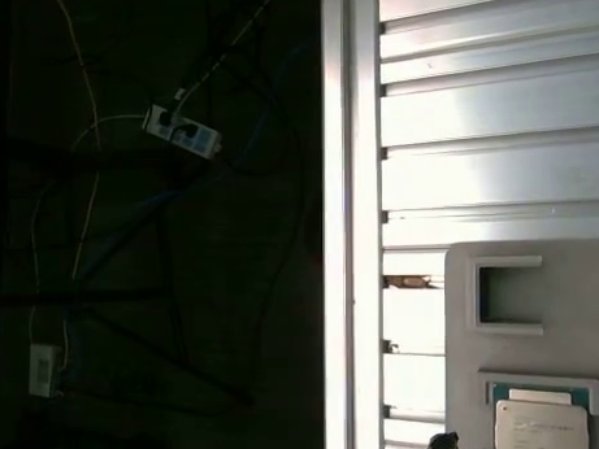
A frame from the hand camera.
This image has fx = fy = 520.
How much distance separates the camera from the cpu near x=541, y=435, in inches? 10.3 inches
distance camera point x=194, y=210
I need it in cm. 119.9 centimetres
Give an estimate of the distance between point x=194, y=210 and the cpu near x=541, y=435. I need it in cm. 101.7 centimetres
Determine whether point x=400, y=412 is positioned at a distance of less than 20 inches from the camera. yep
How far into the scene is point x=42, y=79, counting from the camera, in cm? 139.2 centimetres
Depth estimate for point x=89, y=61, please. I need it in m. 1.341 metres
